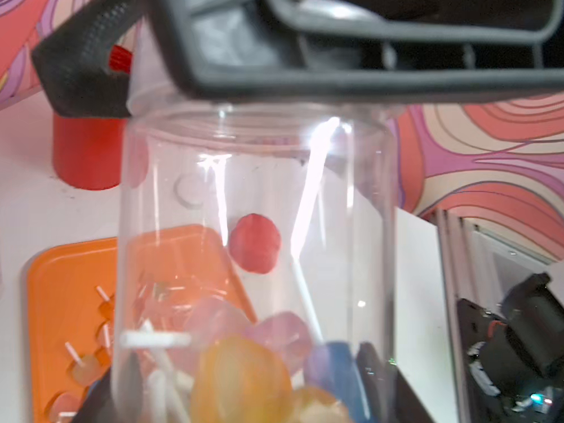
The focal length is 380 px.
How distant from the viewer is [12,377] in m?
0.312

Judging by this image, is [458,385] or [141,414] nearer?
[141,414]

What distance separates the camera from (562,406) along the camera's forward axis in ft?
1.675

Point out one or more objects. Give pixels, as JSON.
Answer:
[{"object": "clear jar", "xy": [254, 181]}]

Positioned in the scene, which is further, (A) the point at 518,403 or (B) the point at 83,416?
(A) the point at 518,403

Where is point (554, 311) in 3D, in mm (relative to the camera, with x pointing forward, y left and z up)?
(427, -260, -87)

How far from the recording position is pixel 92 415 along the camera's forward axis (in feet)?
0.238

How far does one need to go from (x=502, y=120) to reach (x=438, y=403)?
16.58 inches

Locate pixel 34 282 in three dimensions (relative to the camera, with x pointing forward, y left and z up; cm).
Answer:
(36.6, 25.6, -6.8)

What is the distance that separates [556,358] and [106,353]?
43.3 cm

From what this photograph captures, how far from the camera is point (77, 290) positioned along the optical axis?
1.246 feet

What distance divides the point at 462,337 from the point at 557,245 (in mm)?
339

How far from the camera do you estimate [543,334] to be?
43.2cm

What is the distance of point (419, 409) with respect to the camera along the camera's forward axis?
0.274 ft

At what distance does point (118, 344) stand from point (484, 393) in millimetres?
517

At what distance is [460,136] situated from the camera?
26.80 inches

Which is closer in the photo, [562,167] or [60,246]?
[60,246]

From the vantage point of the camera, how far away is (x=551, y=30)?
0.069 metres
